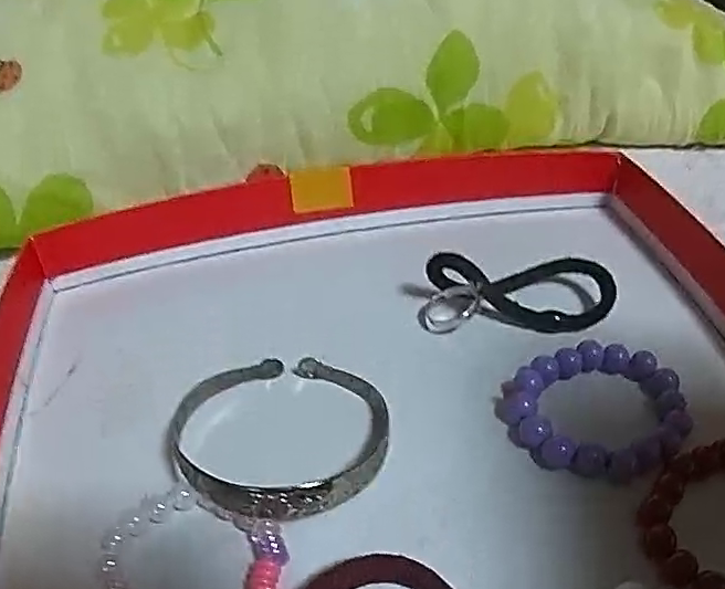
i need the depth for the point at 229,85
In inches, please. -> Around 12.6 in.
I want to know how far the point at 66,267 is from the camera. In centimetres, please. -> Its depth is about 27.3 cm.
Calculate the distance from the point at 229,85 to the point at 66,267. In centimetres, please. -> Roughly 11.7 cm in a straight line.
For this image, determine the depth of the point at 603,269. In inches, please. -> I'd estimate 9.4 in.
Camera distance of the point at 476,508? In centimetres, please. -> Depth: 17.4 cm.
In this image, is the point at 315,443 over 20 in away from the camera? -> No
